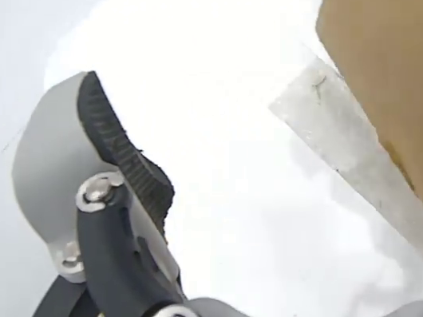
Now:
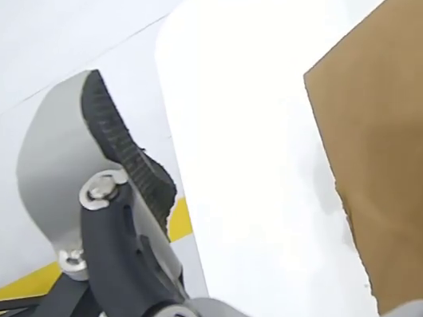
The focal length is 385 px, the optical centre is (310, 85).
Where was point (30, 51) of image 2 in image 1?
out of view
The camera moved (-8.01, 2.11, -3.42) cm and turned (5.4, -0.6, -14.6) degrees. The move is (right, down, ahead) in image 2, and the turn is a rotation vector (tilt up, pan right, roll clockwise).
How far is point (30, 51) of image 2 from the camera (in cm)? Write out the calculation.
Match in image 1: out of view, so can't triangulate
Estimated depth ~ 137.4 cm
